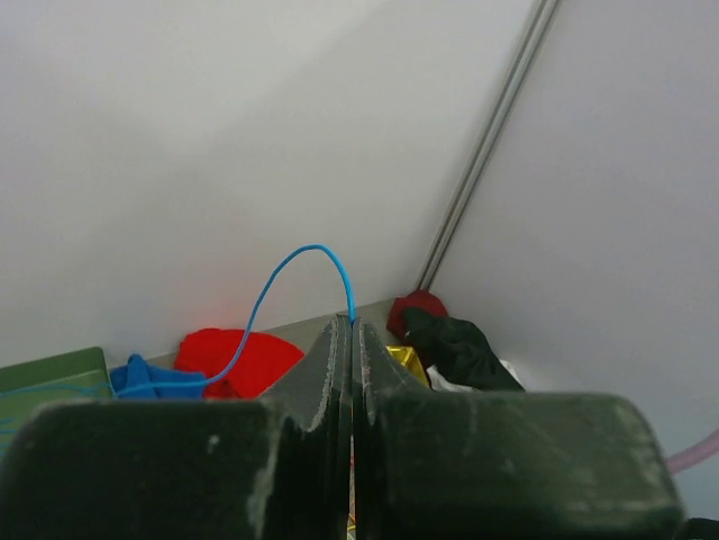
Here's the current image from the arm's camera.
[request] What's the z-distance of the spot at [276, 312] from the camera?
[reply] 88.6 centimeters
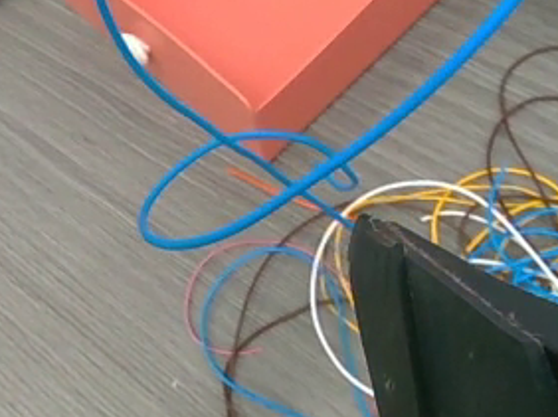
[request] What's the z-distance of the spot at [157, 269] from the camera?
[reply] 39.6 centimeters
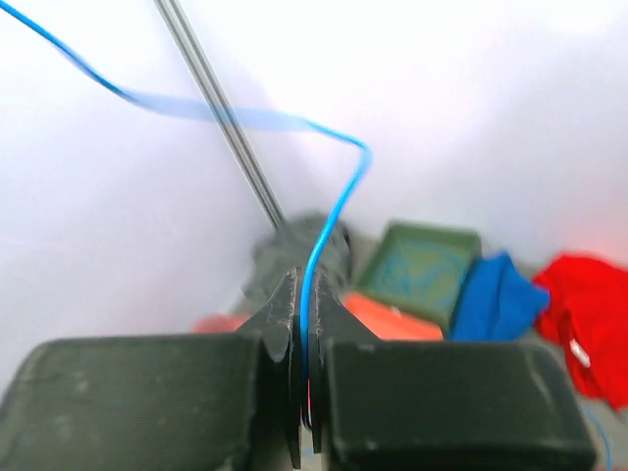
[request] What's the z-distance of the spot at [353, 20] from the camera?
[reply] 54.7 centimeters
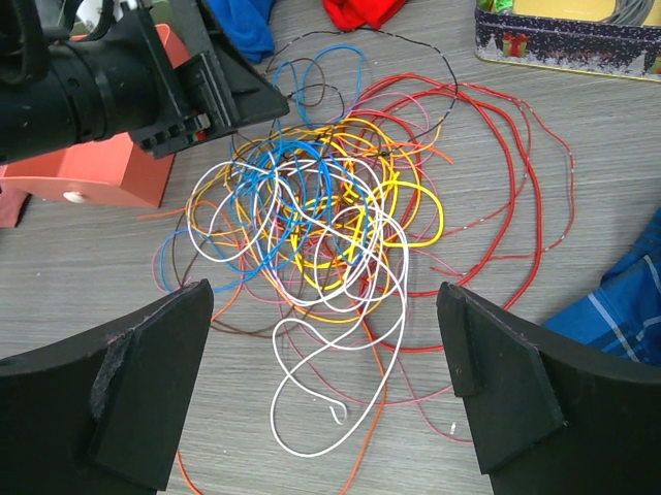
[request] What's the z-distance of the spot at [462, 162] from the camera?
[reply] 35.1 centimeters
